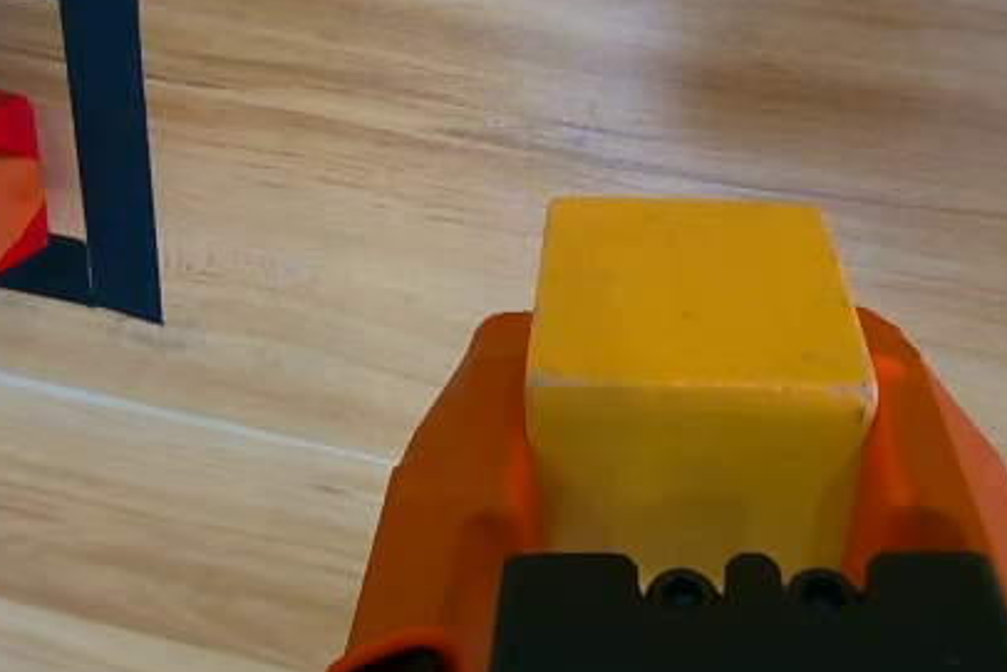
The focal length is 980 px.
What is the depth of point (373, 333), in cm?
24.8
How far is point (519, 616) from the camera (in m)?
0.078
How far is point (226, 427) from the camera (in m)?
0.270
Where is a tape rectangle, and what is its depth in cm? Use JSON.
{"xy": [107, 97], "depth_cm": 23.2}
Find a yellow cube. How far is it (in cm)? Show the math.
Position in the image: (693, 328)
Opposite edges: (527, 390), (876, 390)
Apparent size = 876 − 527 = 349 px
Actual size ≈ 4.1 cm
Depth = focal length × actual size / apparent size = 980 × 4.1 / 349 = 11.5 cm
